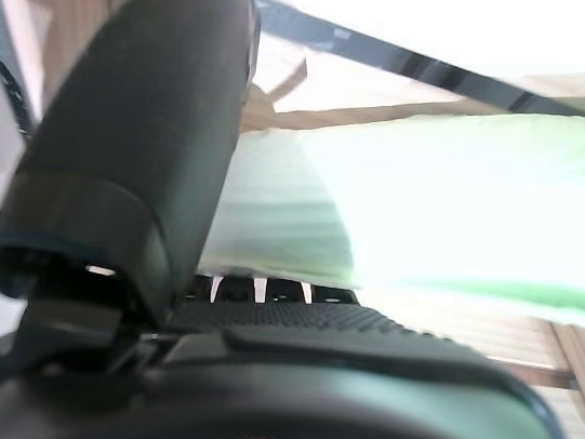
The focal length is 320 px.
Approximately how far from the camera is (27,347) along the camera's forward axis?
0.044 m

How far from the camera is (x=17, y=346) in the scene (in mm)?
43

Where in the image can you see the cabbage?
[422,201]

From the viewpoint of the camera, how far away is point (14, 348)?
43 millimetres

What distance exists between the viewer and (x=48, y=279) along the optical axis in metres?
0.048

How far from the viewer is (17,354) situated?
0.044m
